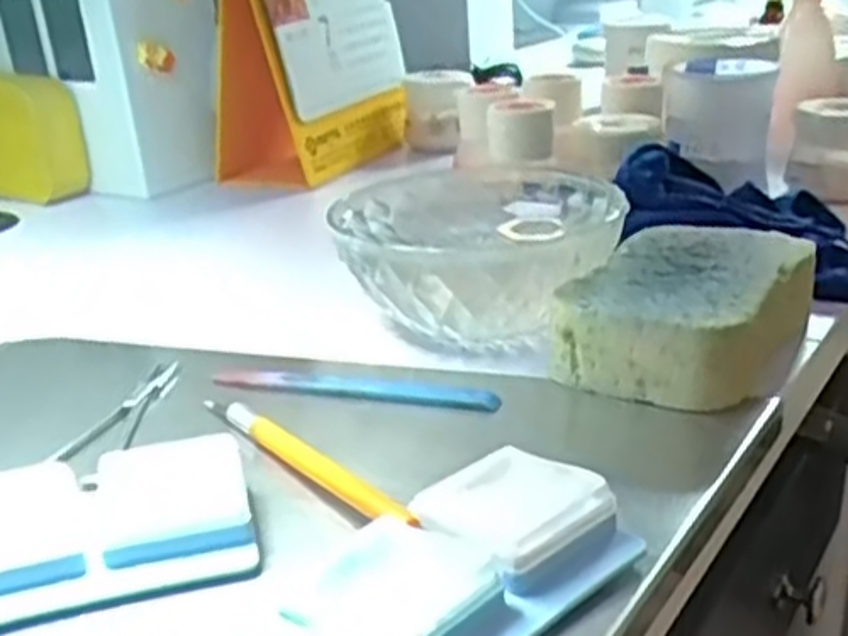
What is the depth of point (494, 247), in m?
0.41
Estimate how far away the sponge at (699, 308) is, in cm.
40.6
